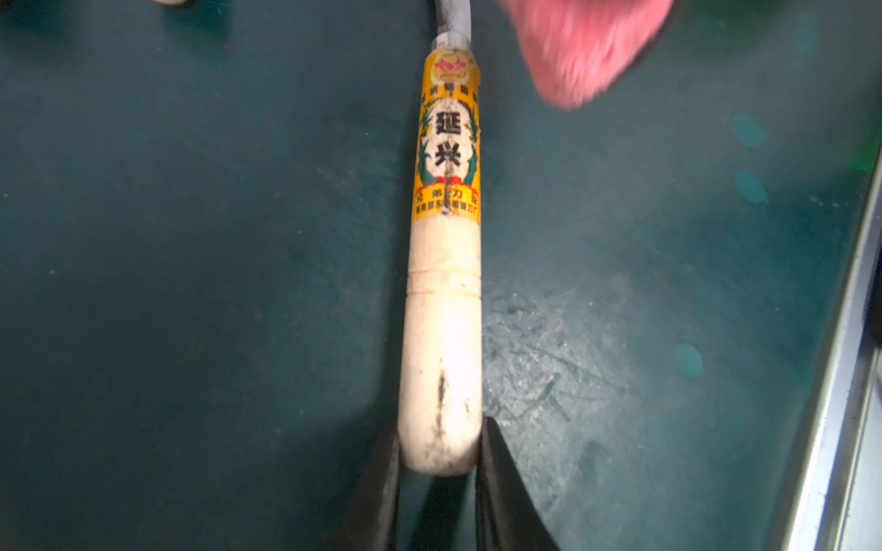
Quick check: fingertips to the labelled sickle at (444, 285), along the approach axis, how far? about 1.1 cm
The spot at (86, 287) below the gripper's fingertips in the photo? no
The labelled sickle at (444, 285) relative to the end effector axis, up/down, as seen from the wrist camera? up by 4.6 cm
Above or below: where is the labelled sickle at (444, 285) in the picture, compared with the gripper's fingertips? above
